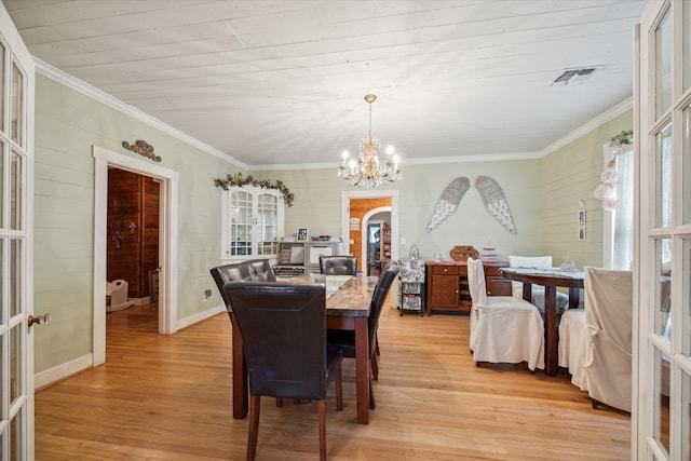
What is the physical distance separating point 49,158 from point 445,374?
387 cm

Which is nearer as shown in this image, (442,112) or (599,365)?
(599,365)

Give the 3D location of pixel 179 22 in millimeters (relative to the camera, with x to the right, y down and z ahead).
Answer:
(-1077, -1354, 1896)

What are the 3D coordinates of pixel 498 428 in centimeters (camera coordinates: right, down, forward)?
(99, 129, 190)

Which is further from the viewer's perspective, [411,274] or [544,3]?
[411,274]

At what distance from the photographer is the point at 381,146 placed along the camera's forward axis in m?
4.41

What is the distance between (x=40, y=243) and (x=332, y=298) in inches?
95.0

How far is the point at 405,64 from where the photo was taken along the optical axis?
7.63 ft

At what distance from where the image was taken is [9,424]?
3.40 feet

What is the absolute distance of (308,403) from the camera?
2205mm

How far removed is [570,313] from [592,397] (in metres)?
0.66

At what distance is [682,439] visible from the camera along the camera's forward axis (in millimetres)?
816

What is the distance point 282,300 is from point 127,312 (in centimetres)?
476

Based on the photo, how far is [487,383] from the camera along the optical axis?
2.47 m

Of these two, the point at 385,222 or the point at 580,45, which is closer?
the point at 580,45

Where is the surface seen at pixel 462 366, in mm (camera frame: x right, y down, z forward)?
(1125, 1306, 2801)

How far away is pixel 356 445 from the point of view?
174 centimetres

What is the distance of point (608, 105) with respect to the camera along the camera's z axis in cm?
305

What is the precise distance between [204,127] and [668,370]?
4.35 meters

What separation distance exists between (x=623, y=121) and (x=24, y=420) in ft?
16.1

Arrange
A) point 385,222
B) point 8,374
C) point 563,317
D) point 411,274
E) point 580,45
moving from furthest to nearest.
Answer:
point 385,222
point 411,274
point 563,317
point 580,45
point 8,374

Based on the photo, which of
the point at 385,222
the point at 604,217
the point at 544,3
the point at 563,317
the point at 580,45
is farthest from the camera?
the point at 385,222

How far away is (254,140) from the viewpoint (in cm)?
421
